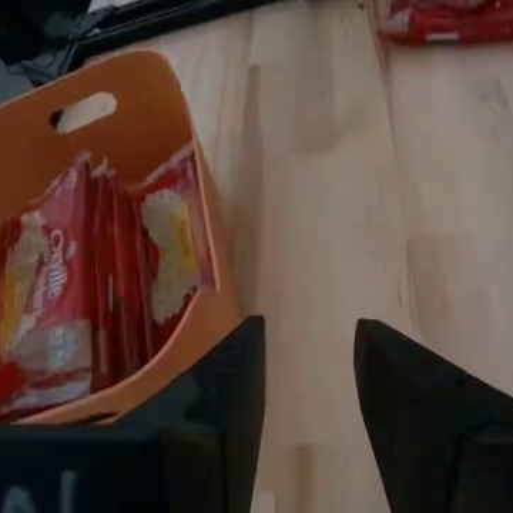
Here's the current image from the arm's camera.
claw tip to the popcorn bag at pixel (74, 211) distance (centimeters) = 23.9
